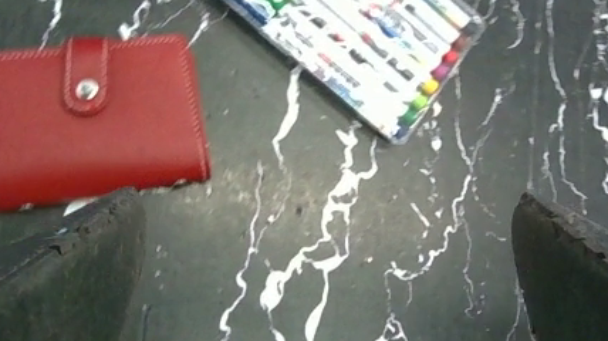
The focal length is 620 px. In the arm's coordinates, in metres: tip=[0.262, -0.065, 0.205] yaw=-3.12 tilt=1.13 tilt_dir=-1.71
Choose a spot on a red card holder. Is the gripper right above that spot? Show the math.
Red card holder: at (83, 107)
Going straight down, the gripper lands at: (214, 239)
Offset right in the picture ≈ -0.069 m
Offset up in the picture ≈ 0.060 m
Picture right, in the arm's axes = (cos(yaw), sin(yaw)) = (cos(-3.12), sin(-3.12)) = (-1.000, -0.022)
Picture up, in the arm's axes = (-sin(yaw), cos(yaw)) = (0.022, -1.000)
Move = offset right * picture right + offset up * picture up = -0.069 * (-1.000, -0.022) + 0.060 * (0.022, -1.000) = (0.070, -0.058) m
Goal = tip + move = (0.262, -0.065) + (0.070, -0.058) = (0.332, -0.123) m
Distance to move = sqrt(0.070^2 + (-0.058)^2) = 0.091 m
Lined up (within 0.02 m)? 0.091 >= 0.02, so no
